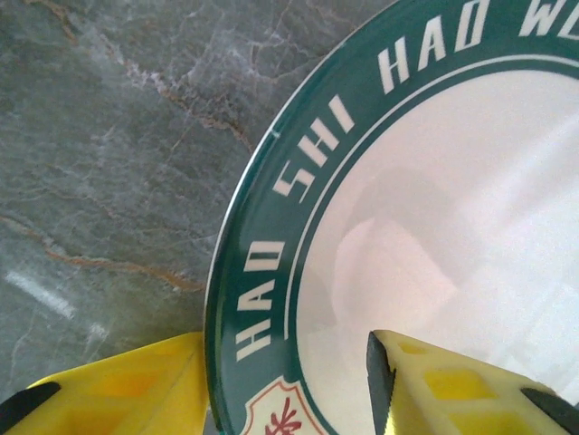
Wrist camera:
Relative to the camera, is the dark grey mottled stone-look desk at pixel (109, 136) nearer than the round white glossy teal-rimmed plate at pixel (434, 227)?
Yep
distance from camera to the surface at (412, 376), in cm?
6.7
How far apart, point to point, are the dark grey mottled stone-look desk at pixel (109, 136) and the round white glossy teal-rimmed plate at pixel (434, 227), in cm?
9.5
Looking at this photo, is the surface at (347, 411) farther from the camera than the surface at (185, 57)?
Yep
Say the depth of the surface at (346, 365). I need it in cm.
11.5
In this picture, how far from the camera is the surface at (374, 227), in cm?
10.5
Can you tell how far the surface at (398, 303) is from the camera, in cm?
11.3
